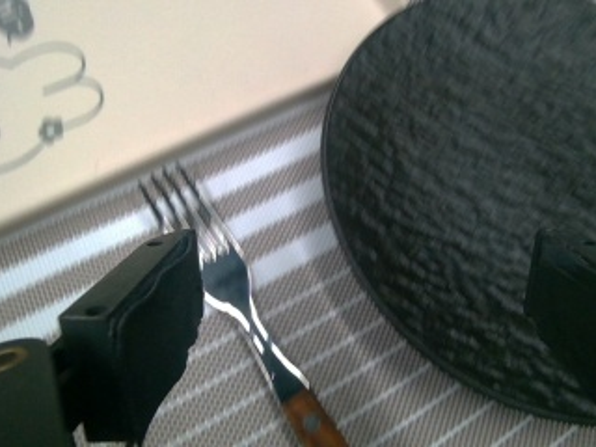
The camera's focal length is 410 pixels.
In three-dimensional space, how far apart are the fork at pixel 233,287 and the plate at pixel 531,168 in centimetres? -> 14.9
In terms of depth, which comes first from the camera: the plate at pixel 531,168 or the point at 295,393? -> point at 295,393
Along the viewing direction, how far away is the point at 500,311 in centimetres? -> 16.0
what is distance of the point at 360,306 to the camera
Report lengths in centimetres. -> 17.3
